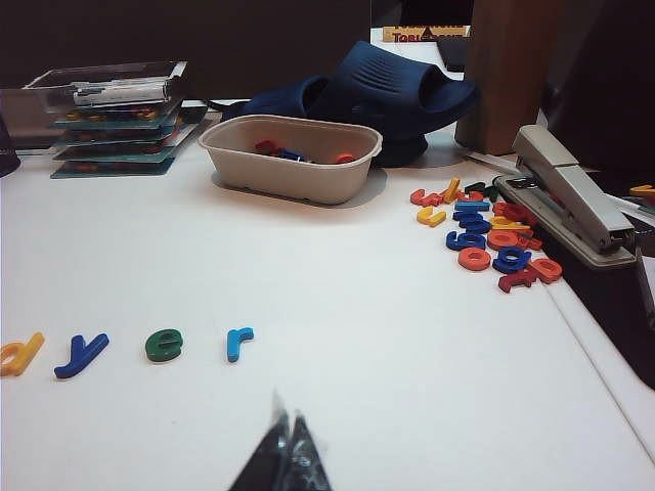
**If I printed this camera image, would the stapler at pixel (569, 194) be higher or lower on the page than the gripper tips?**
higher

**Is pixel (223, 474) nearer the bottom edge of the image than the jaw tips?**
yes

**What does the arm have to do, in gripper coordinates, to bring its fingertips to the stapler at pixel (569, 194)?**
right by 7.7 inches, down by 3.3 inches, forward by 11.3 inches

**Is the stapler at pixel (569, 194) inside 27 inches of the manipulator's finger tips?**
yes

